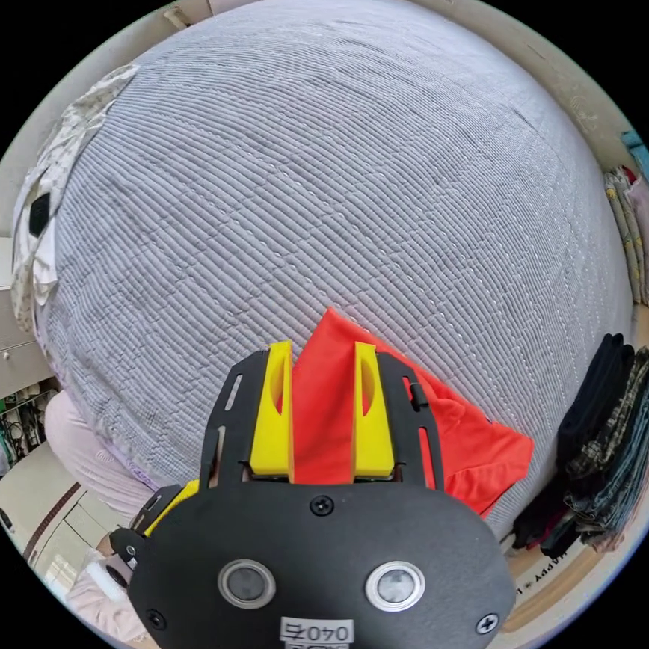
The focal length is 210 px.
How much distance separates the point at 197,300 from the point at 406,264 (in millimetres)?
196

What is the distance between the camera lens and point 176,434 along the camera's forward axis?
0.18 meters

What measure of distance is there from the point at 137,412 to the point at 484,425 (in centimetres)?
42.2

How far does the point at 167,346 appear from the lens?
16.9cm

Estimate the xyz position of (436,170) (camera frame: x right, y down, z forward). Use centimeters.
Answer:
(12.6, -17.6, 18.4)

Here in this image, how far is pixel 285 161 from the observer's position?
17.1 centimetres

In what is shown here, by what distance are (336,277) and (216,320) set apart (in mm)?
113

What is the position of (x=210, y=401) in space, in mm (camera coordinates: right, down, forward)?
(-111, 73, 177)

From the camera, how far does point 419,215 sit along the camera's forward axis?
0.611 ft

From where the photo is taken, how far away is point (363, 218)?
18.1 cm

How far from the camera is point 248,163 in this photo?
167 millimetres

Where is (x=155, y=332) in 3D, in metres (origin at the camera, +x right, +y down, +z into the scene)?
(-0.166, 0.004, 0.167)

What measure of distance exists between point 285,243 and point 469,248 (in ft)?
0.64

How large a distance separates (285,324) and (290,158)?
0.16 metres

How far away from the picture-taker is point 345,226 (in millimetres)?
180

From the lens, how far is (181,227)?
0.540 ft

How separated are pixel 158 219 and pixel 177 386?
6.78 inches

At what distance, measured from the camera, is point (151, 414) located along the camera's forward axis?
17.2cm
